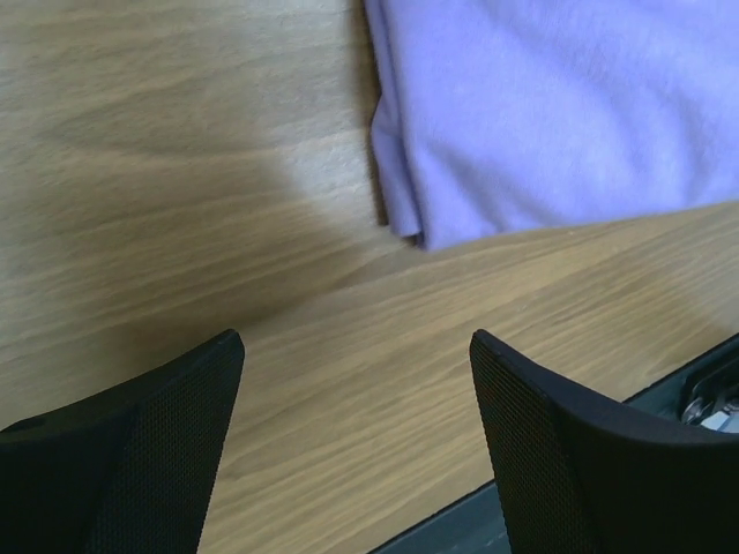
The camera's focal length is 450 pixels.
Q: Distance from camera: which is greater, the spot at column 506, row 442 or the spot at column 230, row 431?
A: The spot at column 230, row 431.
Q: ok so the spot at column 635, row 282 and the spot at column 586, row 472, which one is further away from the camera in this shot
A: The spot at column 635, row 282.
Q: distance from camera to the spot at column 258, row 147, in cm?
A: Roughly 13.5 centimetres.
